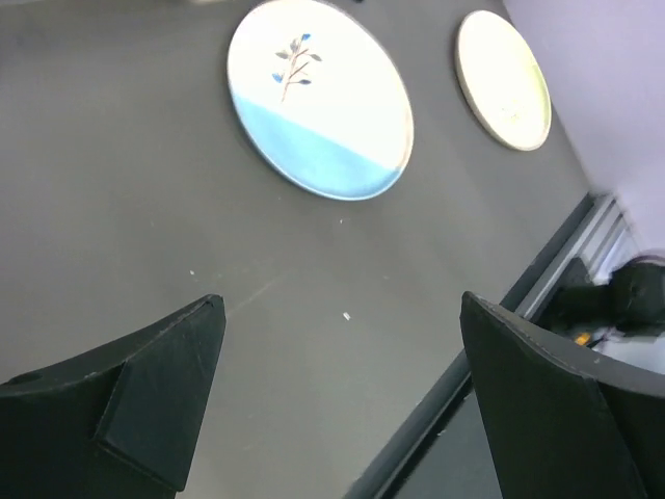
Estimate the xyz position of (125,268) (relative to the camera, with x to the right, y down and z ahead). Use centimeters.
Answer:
(-14.9, 1.3, 28.3)

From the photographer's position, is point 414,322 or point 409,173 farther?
point 409,173

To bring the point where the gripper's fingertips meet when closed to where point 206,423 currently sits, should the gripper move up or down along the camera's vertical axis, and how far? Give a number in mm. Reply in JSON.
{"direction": "down", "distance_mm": 107}

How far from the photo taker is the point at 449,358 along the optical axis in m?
0.436

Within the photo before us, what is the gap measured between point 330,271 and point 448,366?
172 millimetres

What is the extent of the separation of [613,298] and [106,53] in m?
0.572

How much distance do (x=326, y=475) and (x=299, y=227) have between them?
0.695ft

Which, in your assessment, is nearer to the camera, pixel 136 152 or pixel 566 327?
pixel 136 152

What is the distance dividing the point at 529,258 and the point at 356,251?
0.289 meters

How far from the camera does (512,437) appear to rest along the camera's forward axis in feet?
0.337

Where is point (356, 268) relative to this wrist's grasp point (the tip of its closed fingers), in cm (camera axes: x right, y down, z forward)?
(1.7, -0.1, 24.2)

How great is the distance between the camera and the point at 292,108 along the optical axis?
1.239 ft

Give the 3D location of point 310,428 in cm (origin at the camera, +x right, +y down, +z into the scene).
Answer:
(-2.3, 14.8, 33.5)

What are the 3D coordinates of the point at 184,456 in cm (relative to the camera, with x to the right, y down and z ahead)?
(-4.3, 5.8, 11.3)

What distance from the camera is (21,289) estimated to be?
0.249m

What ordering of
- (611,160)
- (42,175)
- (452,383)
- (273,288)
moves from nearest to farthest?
1. (42,175)
2. (273,288)
3. (452,383)
4. (611,160)

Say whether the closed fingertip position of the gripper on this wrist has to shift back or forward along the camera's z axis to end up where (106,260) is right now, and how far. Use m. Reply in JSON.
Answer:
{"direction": "forward", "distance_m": 0.128}

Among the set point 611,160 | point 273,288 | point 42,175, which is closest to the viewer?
point 42,175

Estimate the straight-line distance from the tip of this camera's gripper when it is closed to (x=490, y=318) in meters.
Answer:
0.054

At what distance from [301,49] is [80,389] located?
15.58 inches

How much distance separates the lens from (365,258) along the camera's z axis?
399 millimetres

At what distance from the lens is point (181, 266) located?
0.998 feet

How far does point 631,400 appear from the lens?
0.060m

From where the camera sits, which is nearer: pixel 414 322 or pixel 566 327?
pixel 414 322

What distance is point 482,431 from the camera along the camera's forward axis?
43.6 centimetres

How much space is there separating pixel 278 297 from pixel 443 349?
0.198 metres

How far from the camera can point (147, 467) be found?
9.1 cm
